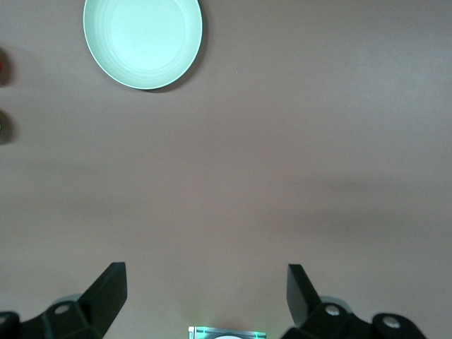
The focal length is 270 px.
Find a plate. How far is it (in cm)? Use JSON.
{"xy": [143, 42], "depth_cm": 53.5}
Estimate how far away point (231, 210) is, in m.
0.600
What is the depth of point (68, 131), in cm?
58.3
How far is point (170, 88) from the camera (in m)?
0.554
